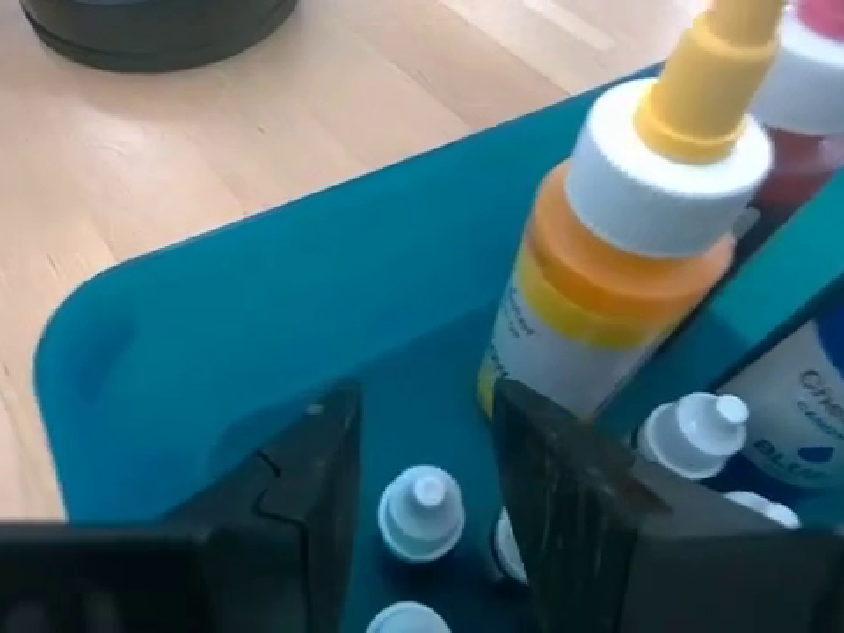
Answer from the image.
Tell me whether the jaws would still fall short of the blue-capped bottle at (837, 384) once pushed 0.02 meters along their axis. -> no
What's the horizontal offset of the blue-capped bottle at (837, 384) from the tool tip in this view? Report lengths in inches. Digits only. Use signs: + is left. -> -3.3
